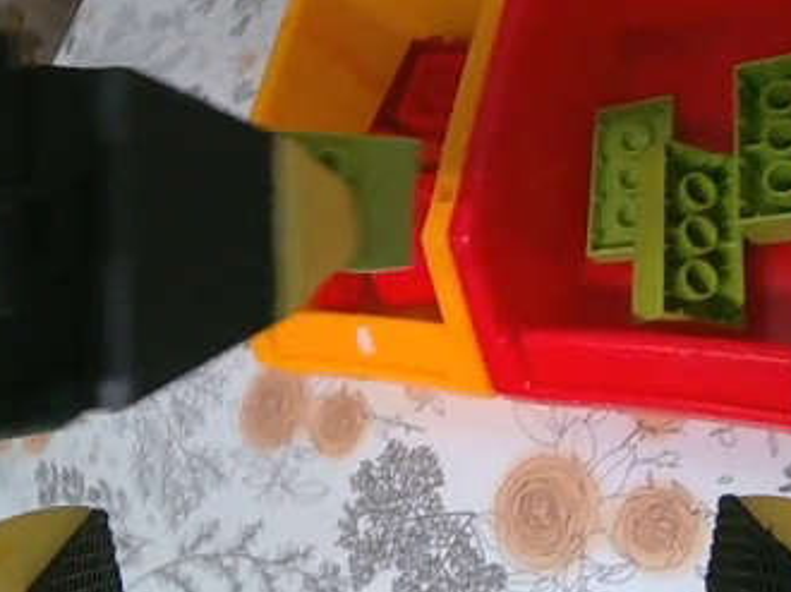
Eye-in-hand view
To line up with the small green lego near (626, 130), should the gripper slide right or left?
Right.
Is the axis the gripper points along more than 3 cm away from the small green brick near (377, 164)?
No.
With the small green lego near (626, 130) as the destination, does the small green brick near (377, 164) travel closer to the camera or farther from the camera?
Farther.
